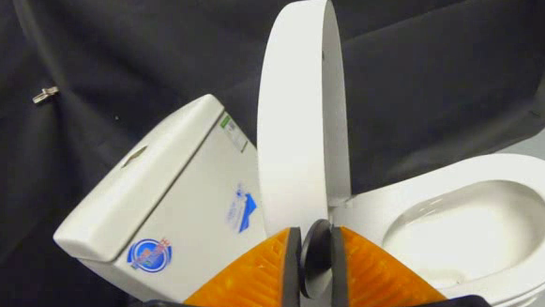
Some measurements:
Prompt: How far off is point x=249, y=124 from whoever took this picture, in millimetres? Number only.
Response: 1016

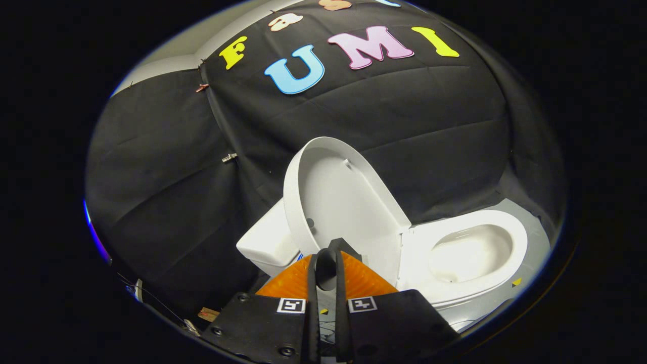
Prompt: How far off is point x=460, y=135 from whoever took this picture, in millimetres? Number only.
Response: 603

